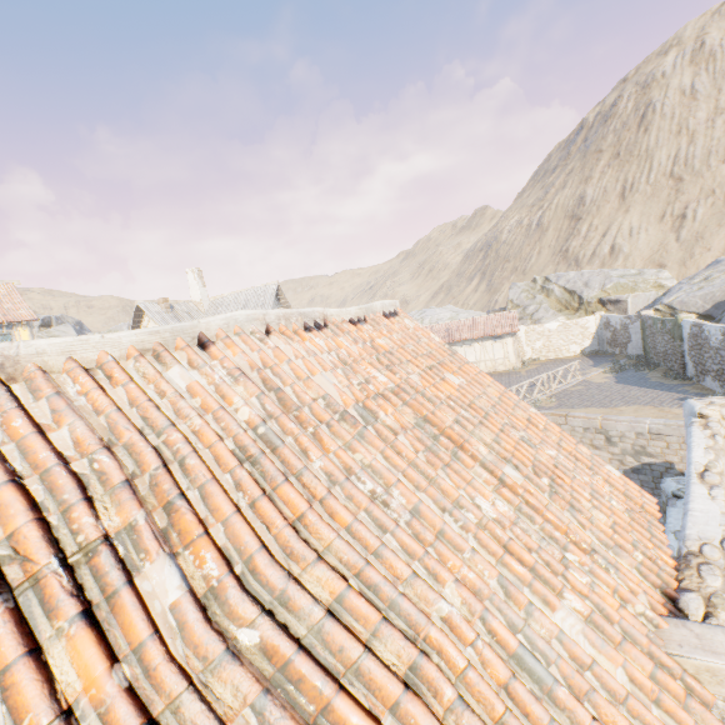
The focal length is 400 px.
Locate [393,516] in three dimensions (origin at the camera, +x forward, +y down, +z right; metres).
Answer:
(2.62, 1.01, 0.20)

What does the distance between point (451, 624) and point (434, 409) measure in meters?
2.17

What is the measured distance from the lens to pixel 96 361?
7.82 ft

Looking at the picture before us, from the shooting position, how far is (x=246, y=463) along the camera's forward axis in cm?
235

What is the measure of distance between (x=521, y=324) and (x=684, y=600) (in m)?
33.4

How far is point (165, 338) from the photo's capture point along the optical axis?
2808 mm

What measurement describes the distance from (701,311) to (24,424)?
31846mm

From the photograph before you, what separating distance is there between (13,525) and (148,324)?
1165 inches

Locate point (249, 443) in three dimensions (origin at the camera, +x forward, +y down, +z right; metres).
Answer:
(2.42, 0.49, -0.69)

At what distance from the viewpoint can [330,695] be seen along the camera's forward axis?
5.10ft

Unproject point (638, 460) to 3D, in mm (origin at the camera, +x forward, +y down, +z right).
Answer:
(16216, 3925, 10976)

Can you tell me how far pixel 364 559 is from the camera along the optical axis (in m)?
2.15

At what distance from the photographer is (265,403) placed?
2815 mm

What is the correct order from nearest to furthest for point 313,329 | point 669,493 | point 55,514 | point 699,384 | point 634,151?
point 55,514 < point 313,329 < point 669,493 < point 699,384 < point 634,151

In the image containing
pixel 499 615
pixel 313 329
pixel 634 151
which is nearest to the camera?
pixel 499 615

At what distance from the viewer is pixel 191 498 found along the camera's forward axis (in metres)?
1.99

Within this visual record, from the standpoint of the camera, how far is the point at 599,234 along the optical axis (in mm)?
58057

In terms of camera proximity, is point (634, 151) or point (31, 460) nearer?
point (31, 460)

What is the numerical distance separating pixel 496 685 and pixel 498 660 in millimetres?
105

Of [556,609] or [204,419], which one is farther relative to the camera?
[556,609]

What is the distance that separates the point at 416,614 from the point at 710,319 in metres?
30.5

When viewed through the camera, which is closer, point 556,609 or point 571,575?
point 556,609

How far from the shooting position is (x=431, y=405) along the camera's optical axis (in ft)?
13.5
